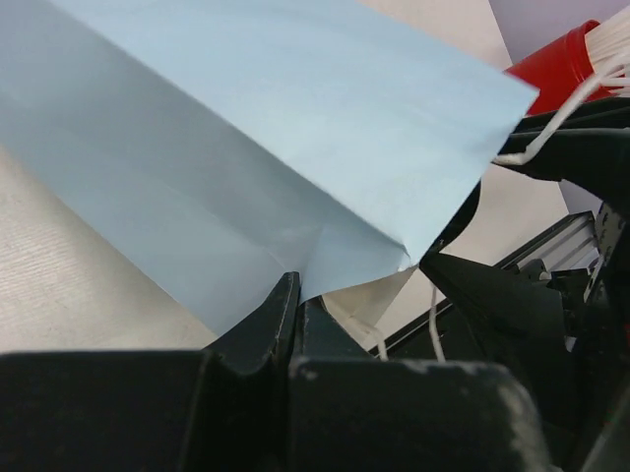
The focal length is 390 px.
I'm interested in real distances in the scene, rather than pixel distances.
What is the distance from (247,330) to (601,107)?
0.184 metres

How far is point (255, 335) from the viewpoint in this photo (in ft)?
0.286

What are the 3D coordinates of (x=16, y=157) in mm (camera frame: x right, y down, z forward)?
(-221, -62, 285)

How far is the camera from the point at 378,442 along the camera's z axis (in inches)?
1.13

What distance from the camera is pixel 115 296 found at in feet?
1.010

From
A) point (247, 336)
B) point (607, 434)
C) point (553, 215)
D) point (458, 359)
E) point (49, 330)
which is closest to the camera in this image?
point (247, 336)

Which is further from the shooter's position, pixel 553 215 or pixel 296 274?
pixel 553 215

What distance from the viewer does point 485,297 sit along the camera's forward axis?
20.0 cm

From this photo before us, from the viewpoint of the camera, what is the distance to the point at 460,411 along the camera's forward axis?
0.030m

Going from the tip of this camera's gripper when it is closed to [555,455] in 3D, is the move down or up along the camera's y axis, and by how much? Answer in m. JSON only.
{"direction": "down", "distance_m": 0.065}

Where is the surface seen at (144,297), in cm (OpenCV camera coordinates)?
(-13.9, 4.7, 31.8)

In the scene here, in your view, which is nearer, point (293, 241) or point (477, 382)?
point (477, 382)

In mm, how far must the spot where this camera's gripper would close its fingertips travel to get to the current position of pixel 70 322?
231

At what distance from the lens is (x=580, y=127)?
169 millimetres

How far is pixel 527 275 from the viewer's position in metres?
0.580

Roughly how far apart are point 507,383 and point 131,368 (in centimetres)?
3.1

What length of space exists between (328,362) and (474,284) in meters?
0.197

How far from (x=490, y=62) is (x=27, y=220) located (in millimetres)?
683

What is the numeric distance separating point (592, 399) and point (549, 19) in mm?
729

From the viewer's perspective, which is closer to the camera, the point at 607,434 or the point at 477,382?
the point at 477,382

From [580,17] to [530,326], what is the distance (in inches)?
26.72

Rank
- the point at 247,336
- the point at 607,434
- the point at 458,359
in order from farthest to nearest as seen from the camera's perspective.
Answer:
the point at 458,359 > the point at 607,434 > the point at 247,336

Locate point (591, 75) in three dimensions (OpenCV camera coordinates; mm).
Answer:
(349, -207, 479)

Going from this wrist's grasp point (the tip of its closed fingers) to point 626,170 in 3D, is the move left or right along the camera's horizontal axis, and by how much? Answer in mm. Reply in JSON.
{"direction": "right", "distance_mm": 103}

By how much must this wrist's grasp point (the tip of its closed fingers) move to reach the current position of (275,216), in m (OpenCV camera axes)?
(-0.010, -0.026, 0.001)

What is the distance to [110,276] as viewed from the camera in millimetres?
309

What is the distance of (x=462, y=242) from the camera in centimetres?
53.0
